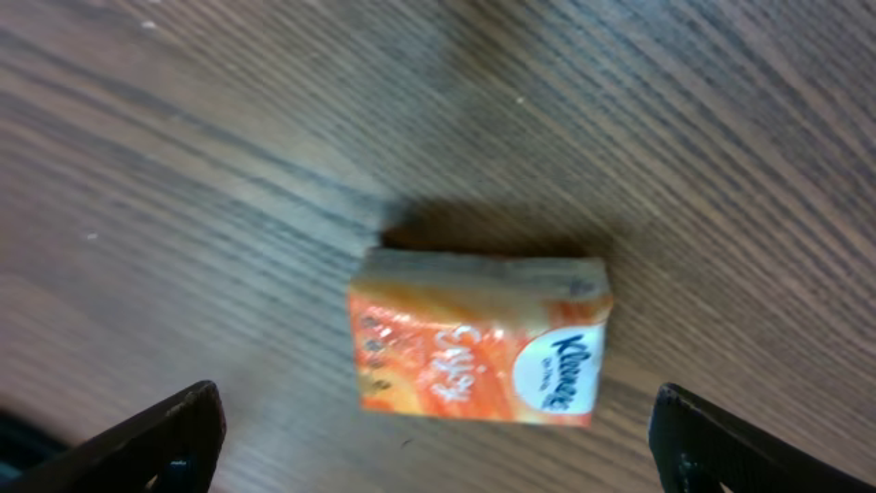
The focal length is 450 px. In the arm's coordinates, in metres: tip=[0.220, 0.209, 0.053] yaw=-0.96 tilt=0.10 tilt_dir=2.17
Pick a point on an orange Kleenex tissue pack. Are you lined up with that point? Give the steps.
Orange Kleenex tissue pack: pixel (481, 341)
Where the gripper would land: (444, 329)
Error right in the picture ≈ 0.010 m
Error up in the picture ≈ -0.003 m
Picture right, in the arm's axes = (cos(yaw), sin(yaw)) = (cos(-0.96), sin(-0.96)) = (0.574, -0.819)
Picture up, in the arm's axes = (-sin(yaw), cos(yaw)) = (0.819, 0.574)
Move = error right · picture right + error up · picture up = 0.010 · (0.574, -0.819) + (-0.003) · (0.819, 0.574) = (0.003, -0.010) m
Target = tip + move = (0.220, 0.209) + (0.003, -0.010) = (0.223, 0.199) m
Length of the move = √(0.003² + (-0.010)²) = 0.010 m
Lined up (within 0.02 m)? 0.010 < 0.02, so yes
